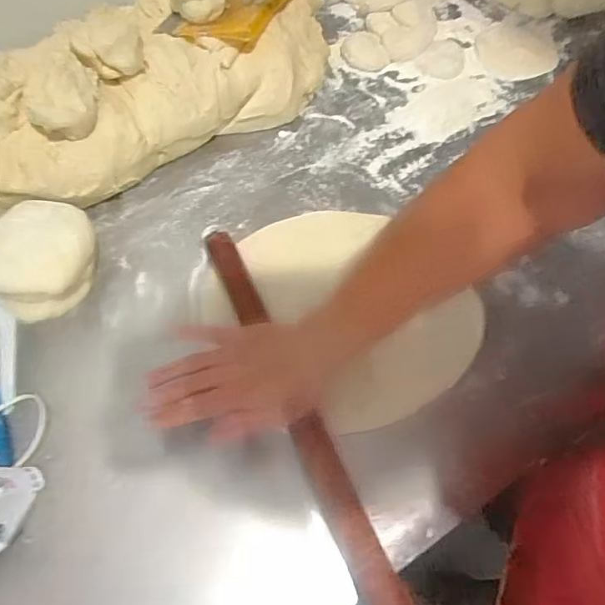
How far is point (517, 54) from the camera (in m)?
0.697
